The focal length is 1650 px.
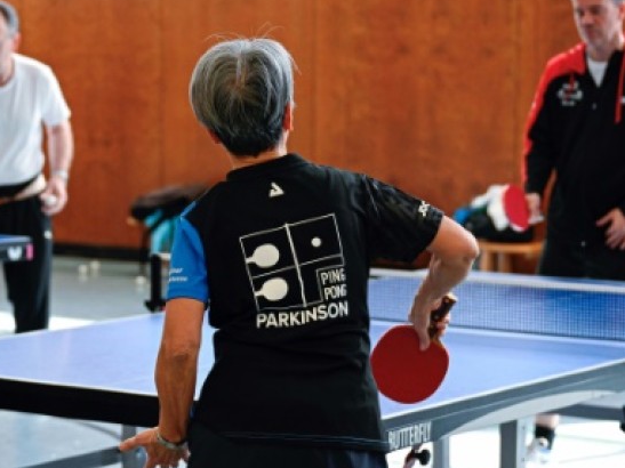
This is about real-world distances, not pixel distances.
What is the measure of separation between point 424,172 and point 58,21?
338 cm

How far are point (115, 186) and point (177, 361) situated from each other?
10006mm

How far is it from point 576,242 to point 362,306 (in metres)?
3.02

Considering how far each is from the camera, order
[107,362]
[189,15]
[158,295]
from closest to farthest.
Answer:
[107,362] → [158,295] → [189,15]

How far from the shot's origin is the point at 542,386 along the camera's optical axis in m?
3.61

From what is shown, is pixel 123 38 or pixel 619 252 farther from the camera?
pixel 123 38

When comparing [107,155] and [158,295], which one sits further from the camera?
[107,155]

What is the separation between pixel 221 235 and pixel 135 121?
32.5 ft

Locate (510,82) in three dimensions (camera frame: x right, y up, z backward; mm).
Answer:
(1297, 994, -10777)

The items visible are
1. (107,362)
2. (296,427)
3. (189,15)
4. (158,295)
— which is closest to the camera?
(296,427)

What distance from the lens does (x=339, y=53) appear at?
1154 centimetres

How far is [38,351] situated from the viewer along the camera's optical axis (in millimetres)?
3986

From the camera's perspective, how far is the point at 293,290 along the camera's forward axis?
2.78 metres

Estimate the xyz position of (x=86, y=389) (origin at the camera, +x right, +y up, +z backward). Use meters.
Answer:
(-0.46, -0.32, -3.39)

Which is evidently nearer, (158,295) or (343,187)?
(343,187)

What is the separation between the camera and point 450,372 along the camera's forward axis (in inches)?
147

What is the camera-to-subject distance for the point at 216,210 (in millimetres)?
2804

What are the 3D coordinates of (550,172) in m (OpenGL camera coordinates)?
(0.87, 0.22, -6.01)

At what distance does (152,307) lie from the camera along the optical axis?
481cm

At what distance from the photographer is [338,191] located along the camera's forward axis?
2835 mm

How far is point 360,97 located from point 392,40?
1.55 ft

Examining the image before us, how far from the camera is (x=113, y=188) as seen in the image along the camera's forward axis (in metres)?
12.7

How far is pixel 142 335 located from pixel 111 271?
7.83 metres
